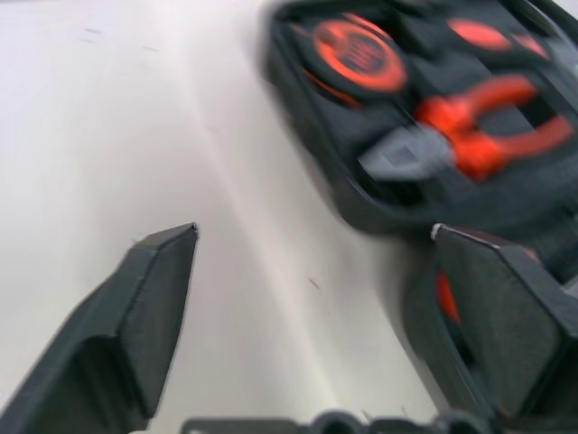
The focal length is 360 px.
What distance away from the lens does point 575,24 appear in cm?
25.6

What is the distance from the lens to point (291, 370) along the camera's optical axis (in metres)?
0.14

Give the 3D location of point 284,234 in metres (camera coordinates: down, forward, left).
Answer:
(0.008, 0.160, 0.001)

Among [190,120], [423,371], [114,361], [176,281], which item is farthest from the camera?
[190,120]

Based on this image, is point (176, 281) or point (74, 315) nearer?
point (74, 315)

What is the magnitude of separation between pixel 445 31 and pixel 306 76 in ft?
0.36

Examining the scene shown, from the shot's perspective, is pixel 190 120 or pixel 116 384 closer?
pixel 116 384

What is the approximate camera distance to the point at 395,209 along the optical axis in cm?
15.1

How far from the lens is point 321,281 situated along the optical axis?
0.15 m

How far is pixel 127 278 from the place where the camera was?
0.07 metres

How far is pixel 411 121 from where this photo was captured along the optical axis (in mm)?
181

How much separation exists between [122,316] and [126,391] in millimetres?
16

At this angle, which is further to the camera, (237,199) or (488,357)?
(237,199)

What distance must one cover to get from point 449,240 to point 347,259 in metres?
0.07

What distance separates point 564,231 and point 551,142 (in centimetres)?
4.9

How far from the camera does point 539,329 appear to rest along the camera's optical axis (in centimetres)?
6.2

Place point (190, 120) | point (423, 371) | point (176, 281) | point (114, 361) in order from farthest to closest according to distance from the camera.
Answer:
point (190, 120)
point (423, 371)
point (176, 281)
point (114, 361)

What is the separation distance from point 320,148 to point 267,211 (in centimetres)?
3.9

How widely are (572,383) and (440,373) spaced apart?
0.09 m

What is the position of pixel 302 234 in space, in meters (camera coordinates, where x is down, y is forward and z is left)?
(0.008, 0.162, -0.007)

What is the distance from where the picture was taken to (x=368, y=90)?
18.0 centimetres

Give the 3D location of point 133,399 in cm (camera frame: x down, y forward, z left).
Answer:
(3.5, 6.6, 2.9)

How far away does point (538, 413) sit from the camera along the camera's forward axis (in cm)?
6.3
